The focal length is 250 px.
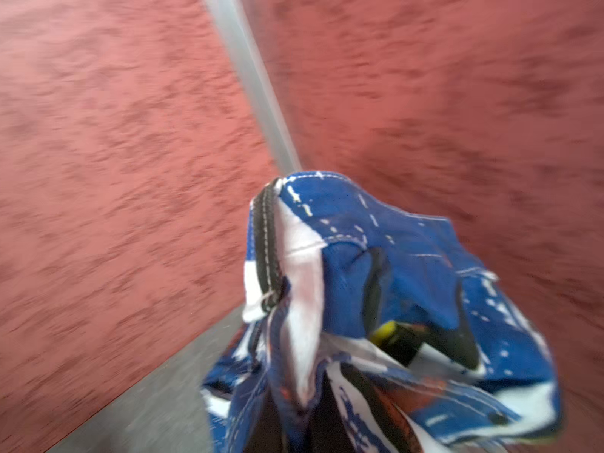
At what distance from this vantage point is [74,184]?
0.358 metres

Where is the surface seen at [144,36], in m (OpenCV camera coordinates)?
(-0.207, -0.233, 0.326)

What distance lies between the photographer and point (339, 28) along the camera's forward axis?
0.195m

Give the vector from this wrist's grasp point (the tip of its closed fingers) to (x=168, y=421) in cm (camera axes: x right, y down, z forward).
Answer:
(-24.2, 28.2, 36.7)

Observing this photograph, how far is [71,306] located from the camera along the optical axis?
428mm

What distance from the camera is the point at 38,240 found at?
1.199 feet

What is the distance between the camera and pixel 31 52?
11.26 inches

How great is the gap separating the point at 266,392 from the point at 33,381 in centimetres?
64.1

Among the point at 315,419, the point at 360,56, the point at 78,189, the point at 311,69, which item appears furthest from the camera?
the point at 78,189

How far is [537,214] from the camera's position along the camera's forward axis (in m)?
0.140

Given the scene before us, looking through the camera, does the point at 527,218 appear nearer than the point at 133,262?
Yes

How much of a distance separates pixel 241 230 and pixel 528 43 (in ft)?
1.557

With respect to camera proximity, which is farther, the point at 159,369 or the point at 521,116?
the point at 159,369

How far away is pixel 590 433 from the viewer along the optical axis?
0.624 feet

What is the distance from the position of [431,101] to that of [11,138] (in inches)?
18.41

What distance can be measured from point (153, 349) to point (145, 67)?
499 mm

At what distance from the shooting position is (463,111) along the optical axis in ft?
0.477

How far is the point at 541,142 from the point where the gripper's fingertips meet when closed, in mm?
145

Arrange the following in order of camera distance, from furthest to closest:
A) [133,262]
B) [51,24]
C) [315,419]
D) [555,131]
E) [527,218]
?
[133,262] → [51,24] → [527,218] → [555,131] → [315,419]

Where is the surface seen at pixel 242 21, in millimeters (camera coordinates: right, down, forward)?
(-80, -257, 337)

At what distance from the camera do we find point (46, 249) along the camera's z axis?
37.5cm

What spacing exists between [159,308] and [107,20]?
0.441 metres

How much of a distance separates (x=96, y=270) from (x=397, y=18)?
0.518 meters

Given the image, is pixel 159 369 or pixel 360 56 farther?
pixel 159 369

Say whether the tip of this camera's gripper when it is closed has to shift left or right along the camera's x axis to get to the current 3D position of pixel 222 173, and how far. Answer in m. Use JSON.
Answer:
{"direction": "left", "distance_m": 0.141}

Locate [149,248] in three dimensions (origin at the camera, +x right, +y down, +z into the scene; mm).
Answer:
(-271, 37, 448)

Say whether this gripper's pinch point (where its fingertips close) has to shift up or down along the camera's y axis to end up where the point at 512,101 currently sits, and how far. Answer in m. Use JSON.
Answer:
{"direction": "up", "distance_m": 0.105}
